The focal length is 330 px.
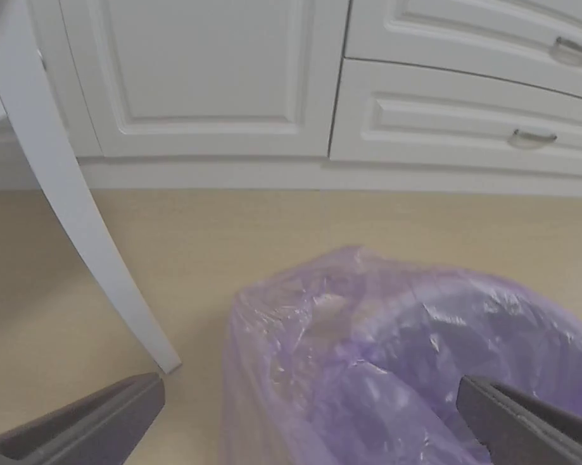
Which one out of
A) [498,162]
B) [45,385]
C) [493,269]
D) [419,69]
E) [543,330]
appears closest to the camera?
[543,330]

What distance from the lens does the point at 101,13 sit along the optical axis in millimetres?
357

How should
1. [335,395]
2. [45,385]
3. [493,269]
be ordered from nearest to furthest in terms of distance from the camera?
[335,395] → [45,385] → [493,269]

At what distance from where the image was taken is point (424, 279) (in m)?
0.203

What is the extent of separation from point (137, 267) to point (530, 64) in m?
0.712

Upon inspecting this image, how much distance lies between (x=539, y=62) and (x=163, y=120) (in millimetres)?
626

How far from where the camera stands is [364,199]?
2.025ft

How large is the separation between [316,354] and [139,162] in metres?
0.518

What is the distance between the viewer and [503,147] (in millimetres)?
542

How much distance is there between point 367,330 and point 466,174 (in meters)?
0.554

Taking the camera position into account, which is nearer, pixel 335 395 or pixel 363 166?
pixel 335 395

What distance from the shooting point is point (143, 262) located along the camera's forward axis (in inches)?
19.52

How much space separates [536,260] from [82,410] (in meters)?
0.689

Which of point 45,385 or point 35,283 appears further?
point 35,283

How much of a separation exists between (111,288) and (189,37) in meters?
0.346

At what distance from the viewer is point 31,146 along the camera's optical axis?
0.472 ft

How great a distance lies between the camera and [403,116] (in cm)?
49.7

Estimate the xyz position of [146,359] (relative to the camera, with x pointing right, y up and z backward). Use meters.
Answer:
(-0.186, -0.163, -0.391)

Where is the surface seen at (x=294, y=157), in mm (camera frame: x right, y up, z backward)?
(6, 131, -565)

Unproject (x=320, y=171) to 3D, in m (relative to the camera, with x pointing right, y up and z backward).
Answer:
(0.054, 0.112, -0.591)

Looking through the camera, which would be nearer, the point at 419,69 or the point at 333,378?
the point at 333,378

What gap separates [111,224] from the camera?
21.51 inches

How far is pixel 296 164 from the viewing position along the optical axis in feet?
1.901
